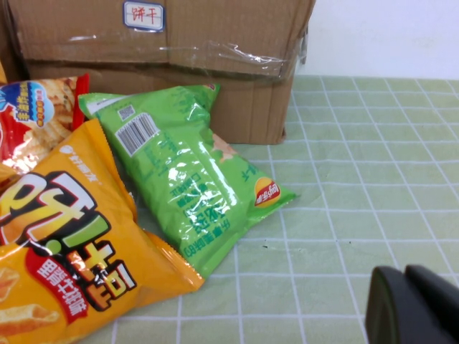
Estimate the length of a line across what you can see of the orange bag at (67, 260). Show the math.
Actual size: about 12.1 cm
Endpoints: (15, 183), (109, 321)
Apparent size = sqrt((109 - 15)^2 + (321 - 183)^2) = 167 px
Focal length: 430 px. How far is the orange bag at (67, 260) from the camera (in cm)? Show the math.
Distance from the camera = focal length * actual size / apparent size = 430 * 12.1 / 167 = 31.2 cm
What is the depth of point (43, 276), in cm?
28.0
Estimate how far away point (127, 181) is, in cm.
41.1
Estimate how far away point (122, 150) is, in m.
0.39
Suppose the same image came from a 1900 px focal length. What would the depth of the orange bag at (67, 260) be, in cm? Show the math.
Distance from the camera = focal length * actual size / apparent size = 1900 * 12.1 / 167 = 137.7 cm
